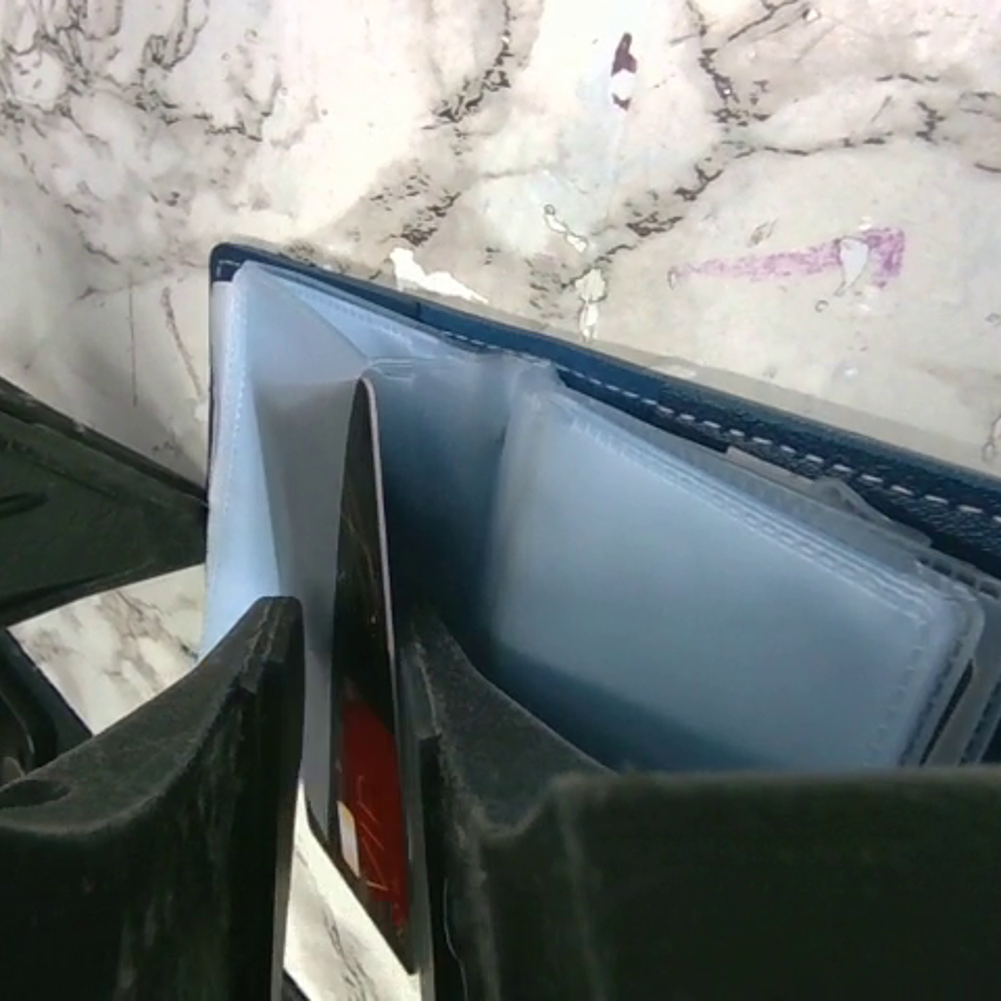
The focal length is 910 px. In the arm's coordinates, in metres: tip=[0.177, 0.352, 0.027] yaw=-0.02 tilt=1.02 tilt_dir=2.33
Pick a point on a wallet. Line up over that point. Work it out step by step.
Wallet: pixel (747, 593)
Going straight down, the gripper lands at: (349, 620)
Error right in the picture ≈ 0.068 m
Error up in the picture ≈ 0.021 m
Picture right, in the arm's axes = (cos(yaw), sin(yaw)) = (cos(-0.02), sin(-0.02)) = (1.000, -0.020)
Picture up, in the arm's axes = (-sin(yaw), cos(yaw)) = (0.020, 1.000)
Move = error right × picture right + error up × picture up = 0.068 × (1.000, -0.020) + 0.021 × (0.020, 1.000) = (0.068, 0.020) m
Goal = tip + move = (0.177, 0.352) + (0.068, 0.020) = (0.245, 0.372) m
Length of the move = √(0.068² + 0.020²) = 0.071 m
Lined up before moving (within 0.02 m)? 0.071 ≥ 0.02, so no
